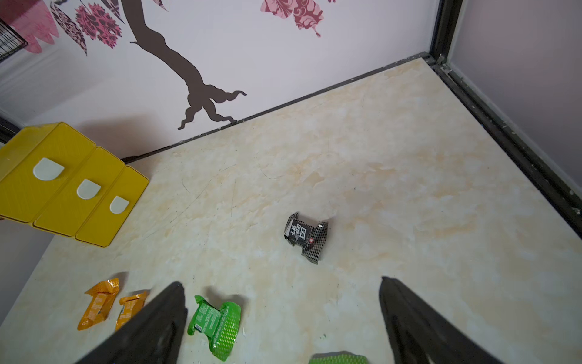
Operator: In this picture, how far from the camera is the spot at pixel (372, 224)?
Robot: The spot at pixel (372, 224) sits about 32.4 cm away.
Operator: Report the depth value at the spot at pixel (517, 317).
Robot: Somewhere near 22.3 cm.
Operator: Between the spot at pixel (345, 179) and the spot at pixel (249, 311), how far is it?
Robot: About 26.3 cm, straight-line.
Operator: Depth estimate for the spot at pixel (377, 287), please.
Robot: Somewhere near 27.9 cm.
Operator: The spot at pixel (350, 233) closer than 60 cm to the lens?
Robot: yep
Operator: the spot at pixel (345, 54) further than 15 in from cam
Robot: yep
